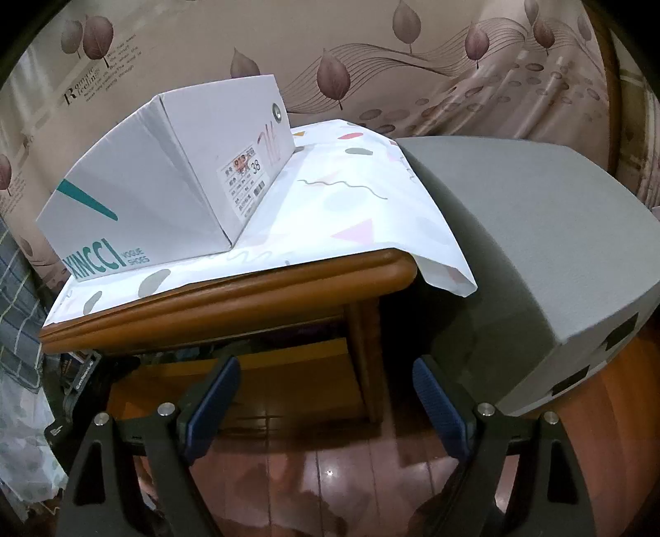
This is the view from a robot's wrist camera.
(1) how much behind the spot at pixel column 533, row 326 is the spot at pixel column 540, row 246
Report lengths in cm. Number only.
Solution: 2.4
(2) Give me the range from the camera to the spot at pixel column 323, row 319. Report lengths in cm. Number only.
Solution: 21.5
(3) Kindly provide the distance between the spot at pixel column 353, row 479 and the spot at pixel column 159, row 108. Report lengths in cm. Number only.
Solution: 60.8
